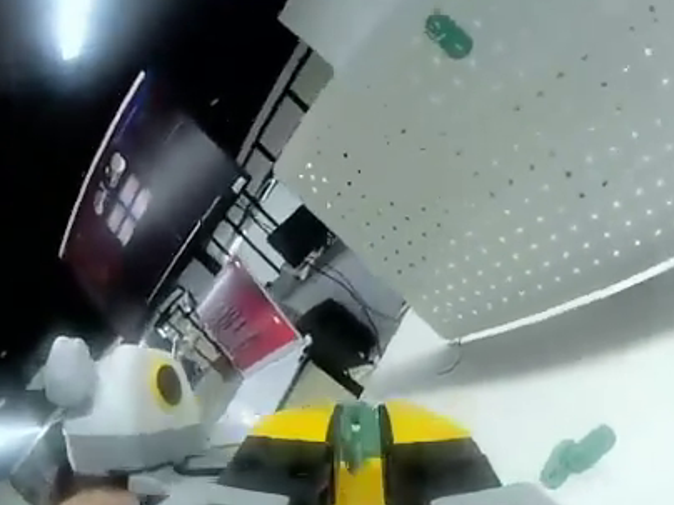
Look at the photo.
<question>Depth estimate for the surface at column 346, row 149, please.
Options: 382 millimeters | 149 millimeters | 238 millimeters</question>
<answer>382 millimeters</answer>
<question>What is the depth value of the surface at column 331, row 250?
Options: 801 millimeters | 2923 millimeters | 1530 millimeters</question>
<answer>2923 millimeters</answer>
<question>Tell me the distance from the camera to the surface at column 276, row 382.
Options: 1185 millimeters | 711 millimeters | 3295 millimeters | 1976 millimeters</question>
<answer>711 millimeters</answer>
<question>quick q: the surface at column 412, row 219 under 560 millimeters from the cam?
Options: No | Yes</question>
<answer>Yes</answer>
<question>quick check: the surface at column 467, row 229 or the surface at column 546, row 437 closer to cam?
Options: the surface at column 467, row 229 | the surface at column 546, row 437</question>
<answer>the surface at column 546, row 437</answer>
